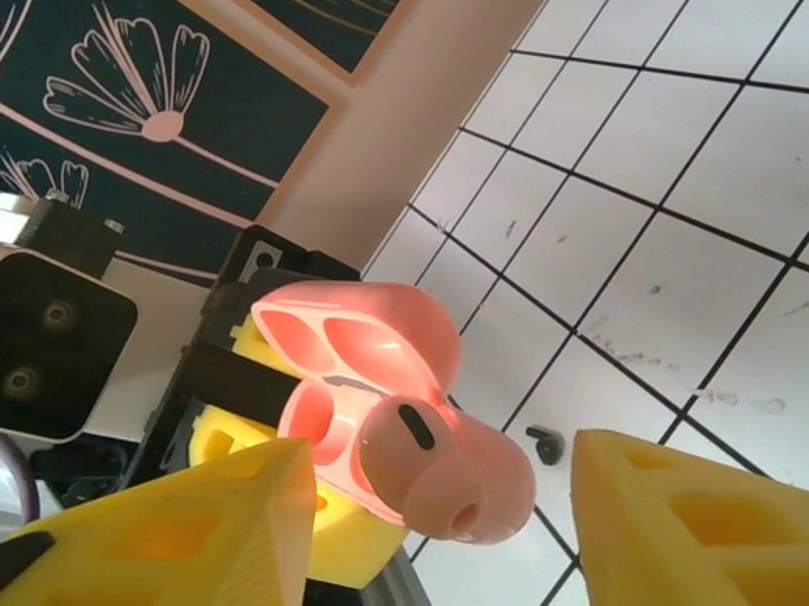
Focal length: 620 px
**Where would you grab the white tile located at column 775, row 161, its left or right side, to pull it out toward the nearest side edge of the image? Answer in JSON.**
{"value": "right"}

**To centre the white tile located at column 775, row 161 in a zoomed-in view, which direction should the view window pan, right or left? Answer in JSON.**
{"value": "right"}

